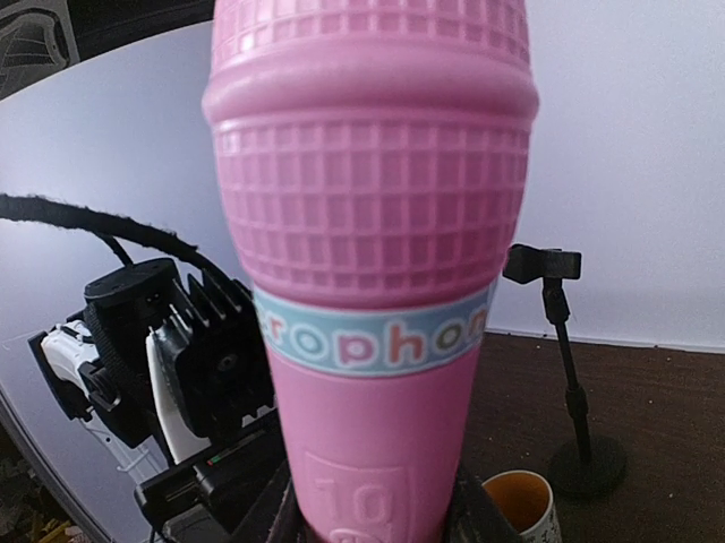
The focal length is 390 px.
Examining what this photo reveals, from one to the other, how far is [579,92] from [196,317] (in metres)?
0.65

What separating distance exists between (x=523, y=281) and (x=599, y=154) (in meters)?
0.37

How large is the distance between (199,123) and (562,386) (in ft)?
2.69

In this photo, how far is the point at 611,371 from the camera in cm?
56.2

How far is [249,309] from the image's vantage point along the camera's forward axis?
0.11m

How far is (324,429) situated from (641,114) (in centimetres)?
63.1

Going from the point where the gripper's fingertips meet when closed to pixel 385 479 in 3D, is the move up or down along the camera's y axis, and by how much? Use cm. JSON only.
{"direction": "up", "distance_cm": 2.1}

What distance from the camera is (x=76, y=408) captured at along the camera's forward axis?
35.7 centimetres

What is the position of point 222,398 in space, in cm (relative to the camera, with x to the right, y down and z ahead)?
(-4.7, 4.2, 11.2)

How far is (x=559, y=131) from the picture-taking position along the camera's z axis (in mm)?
582

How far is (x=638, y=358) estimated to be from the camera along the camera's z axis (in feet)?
1.80

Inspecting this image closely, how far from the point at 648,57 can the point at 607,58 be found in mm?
68

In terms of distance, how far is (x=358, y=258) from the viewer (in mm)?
44

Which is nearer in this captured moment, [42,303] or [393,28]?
[393,28]

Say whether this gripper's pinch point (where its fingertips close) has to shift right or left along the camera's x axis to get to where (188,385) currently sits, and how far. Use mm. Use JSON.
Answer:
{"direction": "left", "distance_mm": 54}

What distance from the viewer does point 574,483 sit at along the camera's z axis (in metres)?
0.39

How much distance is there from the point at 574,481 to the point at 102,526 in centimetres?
84.0

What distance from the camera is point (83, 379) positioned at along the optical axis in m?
0.24

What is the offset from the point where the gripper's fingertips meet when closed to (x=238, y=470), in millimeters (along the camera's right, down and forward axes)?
(-52, 24, 38)

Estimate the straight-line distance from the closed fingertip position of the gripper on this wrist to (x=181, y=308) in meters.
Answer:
0.07

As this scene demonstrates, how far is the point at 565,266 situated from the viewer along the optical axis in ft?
1.08

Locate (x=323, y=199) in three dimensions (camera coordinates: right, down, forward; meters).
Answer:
(-0.005, -0.008, 0.042)

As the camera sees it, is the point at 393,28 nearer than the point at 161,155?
Yes

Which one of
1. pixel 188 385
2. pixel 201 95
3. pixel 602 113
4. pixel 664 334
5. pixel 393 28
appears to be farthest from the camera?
pixel 201 95

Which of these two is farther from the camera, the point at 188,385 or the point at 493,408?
the point at 493,408

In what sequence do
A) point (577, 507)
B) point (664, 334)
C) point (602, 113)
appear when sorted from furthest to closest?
1. point (664, 334)
2. point (602, 113)
3. point (577, 507)

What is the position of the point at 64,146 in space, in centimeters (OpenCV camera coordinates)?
(-54.5, -22.0, 51.4)
